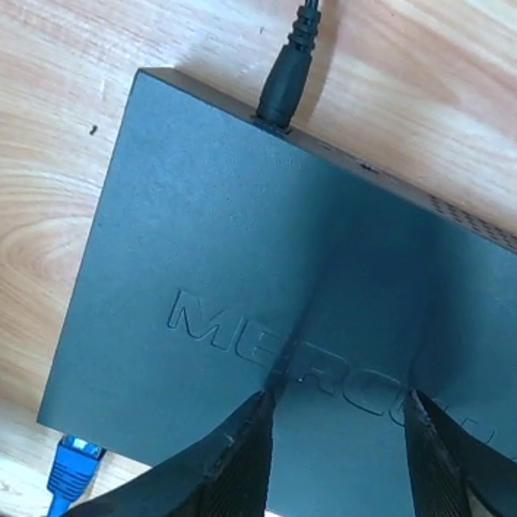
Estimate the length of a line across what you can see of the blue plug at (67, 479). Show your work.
Actual span ≈ 1.2 cm
Endpoints: (51, 473), (86, 487)
Apparent span = √((86 - 51)² + (487 - 473)²) = 38 px
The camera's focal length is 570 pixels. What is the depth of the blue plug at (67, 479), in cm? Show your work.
Distance = focal length × actual span / apparent span = 570 × 1.2 / 38 = 18.0 cm
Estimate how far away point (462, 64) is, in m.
0.14
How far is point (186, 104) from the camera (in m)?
0.12
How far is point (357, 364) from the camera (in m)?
0.14
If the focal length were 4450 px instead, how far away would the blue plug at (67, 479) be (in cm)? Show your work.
Distance = focal length × actual span / apparent span = 4450 × 1.2 / 38 = 140.5 cm
